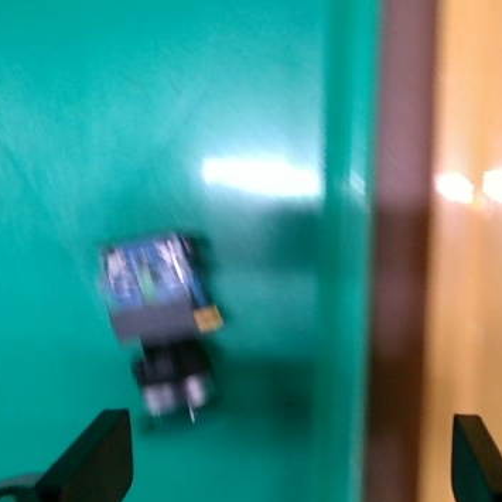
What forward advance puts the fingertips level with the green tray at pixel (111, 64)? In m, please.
0.092 m

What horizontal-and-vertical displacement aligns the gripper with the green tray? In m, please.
0.086 m to the left, 0.122 m up

